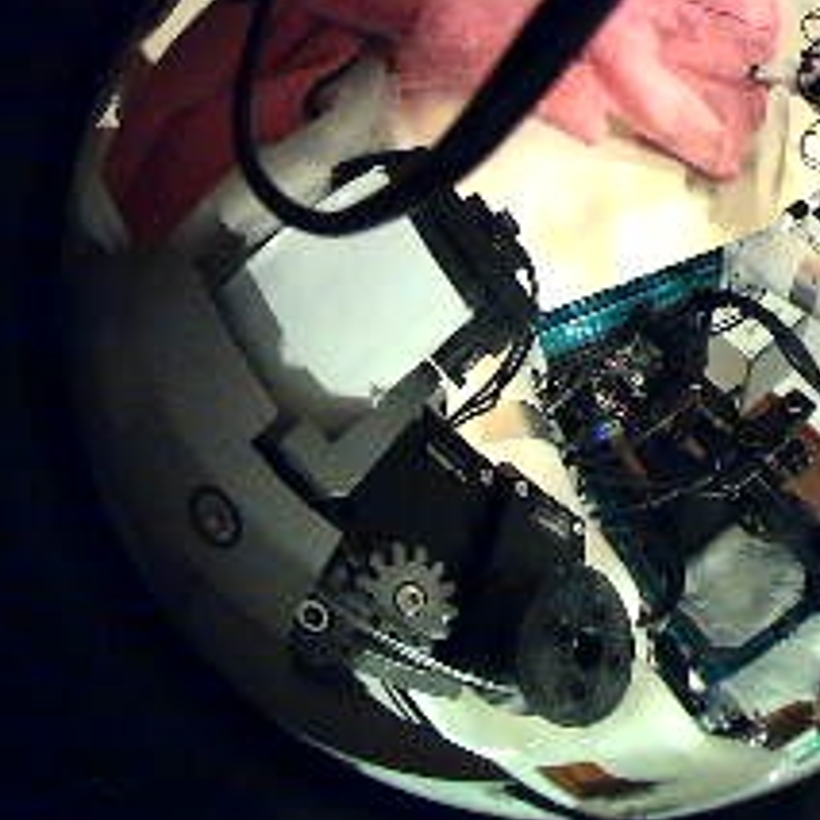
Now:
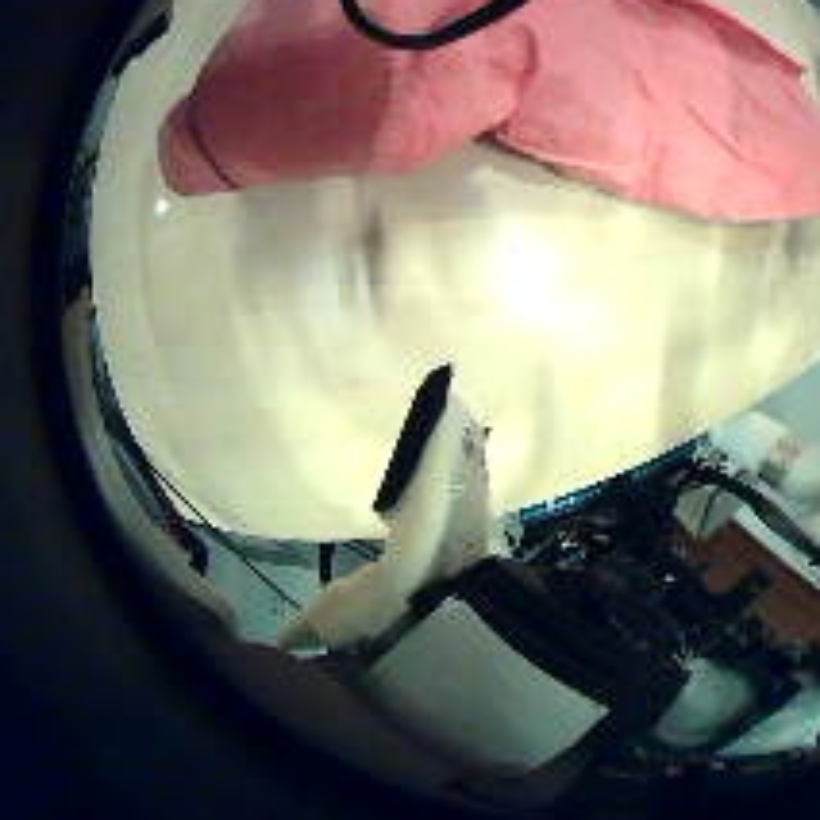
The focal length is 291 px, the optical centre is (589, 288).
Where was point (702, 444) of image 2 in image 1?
[728, 273]
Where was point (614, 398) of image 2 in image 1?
[609, 176]
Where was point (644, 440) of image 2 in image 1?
[655, 238]
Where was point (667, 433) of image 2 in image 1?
[681, 233]
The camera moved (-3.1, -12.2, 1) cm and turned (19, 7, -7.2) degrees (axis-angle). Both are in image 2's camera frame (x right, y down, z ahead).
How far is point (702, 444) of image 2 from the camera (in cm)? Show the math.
Match in image 1: (728, 273)
Lens distortion: too large to triangulate
Estimated depth ≈ 46.4 cm
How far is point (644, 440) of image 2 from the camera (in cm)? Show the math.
Match in image 1: (655, 238)
Lens distortion: too large to triangulate
Estimated depth ≈ 32.1 cm
